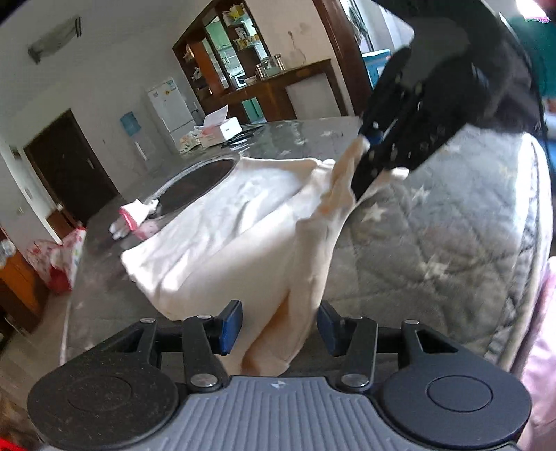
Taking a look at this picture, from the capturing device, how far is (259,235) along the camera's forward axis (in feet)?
0.808

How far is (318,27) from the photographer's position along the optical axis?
5.407 feet

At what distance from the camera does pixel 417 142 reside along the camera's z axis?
13.3 centimetres

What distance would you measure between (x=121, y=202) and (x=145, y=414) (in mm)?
929

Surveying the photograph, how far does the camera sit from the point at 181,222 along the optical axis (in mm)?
376

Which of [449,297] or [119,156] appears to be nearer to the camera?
[449,297]

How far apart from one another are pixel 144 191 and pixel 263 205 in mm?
602

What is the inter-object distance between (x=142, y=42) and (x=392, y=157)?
200.08 inches

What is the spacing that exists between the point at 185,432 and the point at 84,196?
188.34 inches

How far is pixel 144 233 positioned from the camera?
1.432 feet

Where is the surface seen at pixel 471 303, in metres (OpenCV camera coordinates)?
(0.124, 0.039, 0.129)

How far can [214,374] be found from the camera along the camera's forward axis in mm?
62

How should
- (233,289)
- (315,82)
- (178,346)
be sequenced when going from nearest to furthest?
(178,346) < (233,289) < (315,82)

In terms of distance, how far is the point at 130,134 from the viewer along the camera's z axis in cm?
350.4

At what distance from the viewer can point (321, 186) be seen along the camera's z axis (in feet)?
0.903

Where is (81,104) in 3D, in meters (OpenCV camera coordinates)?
(-3.269, -2.305, 2.816)

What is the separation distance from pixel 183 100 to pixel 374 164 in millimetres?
4355

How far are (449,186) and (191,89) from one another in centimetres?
489.1

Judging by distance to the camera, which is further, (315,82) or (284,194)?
(315,82)

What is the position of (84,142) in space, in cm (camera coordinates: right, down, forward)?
(-324.3, -168.9, 313.9)

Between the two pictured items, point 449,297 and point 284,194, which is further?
point 284,194

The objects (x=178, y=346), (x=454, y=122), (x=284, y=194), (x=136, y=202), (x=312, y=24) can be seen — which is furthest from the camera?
(x=312, y=24)

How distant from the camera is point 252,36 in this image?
2.392 meters
